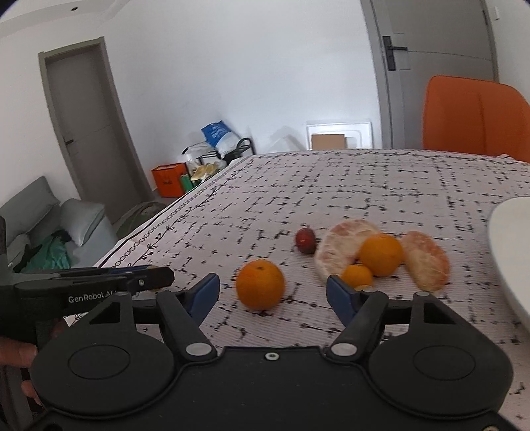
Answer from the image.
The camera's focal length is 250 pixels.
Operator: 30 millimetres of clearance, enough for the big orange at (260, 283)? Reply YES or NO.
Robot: NO
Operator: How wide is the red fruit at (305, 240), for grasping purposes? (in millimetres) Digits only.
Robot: 22
